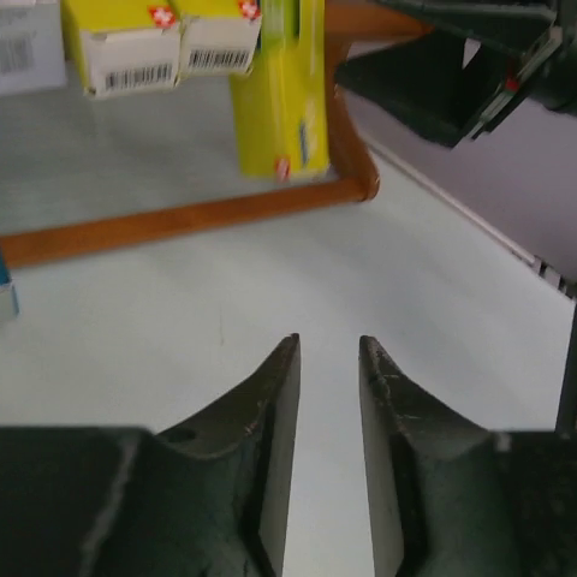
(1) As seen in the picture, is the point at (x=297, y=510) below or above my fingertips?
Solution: below
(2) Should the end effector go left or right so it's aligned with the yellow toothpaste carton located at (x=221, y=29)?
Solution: left
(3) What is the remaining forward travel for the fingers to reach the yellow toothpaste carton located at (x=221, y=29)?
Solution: 13.6 centimetres
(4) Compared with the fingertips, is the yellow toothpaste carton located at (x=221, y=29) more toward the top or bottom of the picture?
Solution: top
